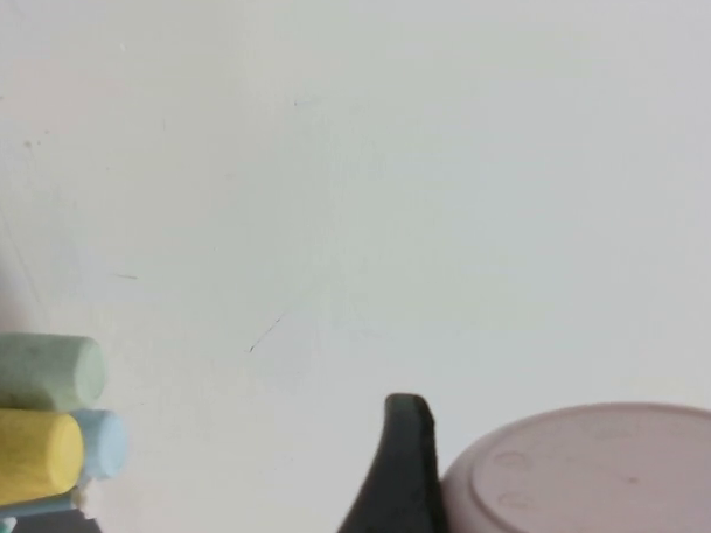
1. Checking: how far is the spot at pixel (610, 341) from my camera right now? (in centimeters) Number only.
64.5
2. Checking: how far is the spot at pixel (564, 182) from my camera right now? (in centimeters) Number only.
58.4
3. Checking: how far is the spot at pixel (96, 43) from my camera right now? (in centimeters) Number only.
56.4
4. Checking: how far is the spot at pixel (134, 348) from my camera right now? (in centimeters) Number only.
69.3
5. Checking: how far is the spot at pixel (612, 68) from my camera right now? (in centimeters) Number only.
54.4
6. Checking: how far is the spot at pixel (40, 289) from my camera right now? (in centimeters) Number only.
67.4
